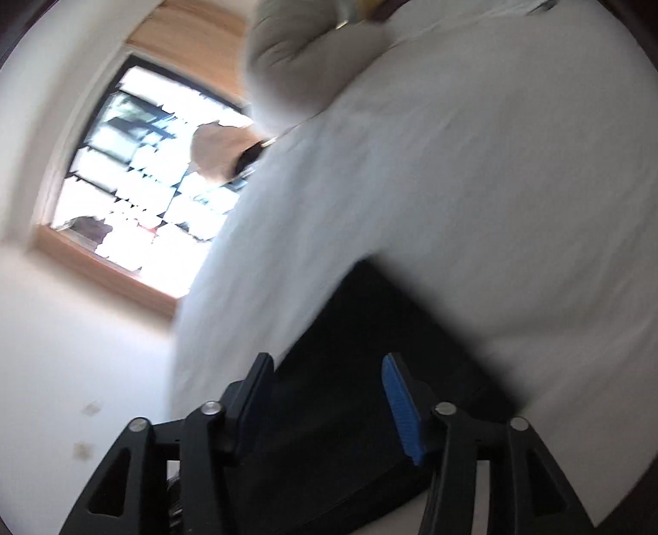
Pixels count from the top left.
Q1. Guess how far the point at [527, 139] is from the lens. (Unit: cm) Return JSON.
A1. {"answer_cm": 17.3}

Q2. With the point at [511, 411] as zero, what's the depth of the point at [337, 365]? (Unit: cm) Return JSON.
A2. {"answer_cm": 11.5}

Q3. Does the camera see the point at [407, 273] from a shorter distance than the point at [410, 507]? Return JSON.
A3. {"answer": false}

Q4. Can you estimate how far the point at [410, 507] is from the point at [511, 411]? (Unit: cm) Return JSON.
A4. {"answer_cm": 9.0}

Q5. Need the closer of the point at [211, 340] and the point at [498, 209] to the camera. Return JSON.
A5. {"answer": "point at [498, 209]"}

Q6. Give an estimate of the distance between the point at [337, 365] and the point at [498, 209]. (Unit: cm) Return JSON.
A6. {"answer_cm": 19.0}

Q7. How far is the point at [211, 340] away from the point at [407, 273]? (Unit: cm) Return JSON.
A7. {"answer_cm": 45.9}

